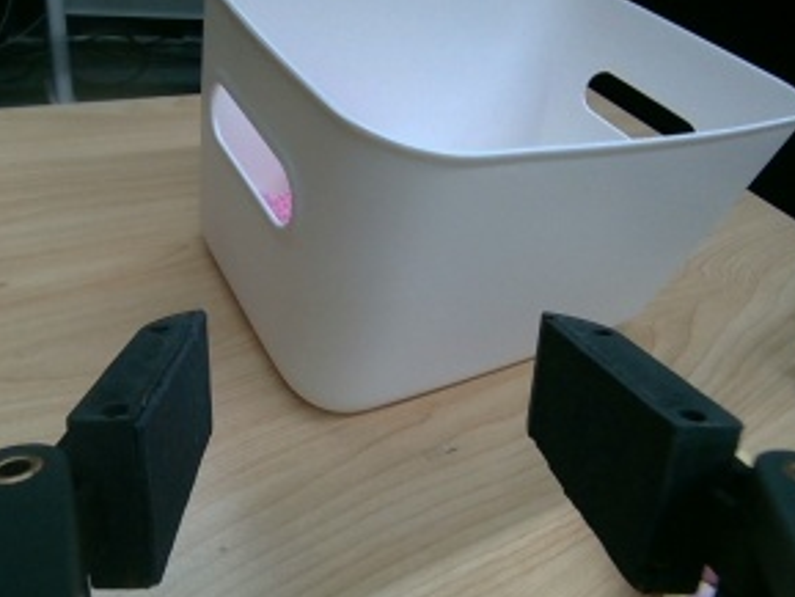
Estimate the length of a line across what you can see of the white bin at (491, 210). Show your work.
Actual span ~ 25.8 cm
Opposite edges: (202, 202), (733, 202)
Span in the image = 733 - 202 = 531 px
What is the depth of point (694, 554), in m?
0.07
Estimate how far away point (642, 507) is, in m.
0.07
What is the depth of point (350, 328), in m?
0.23
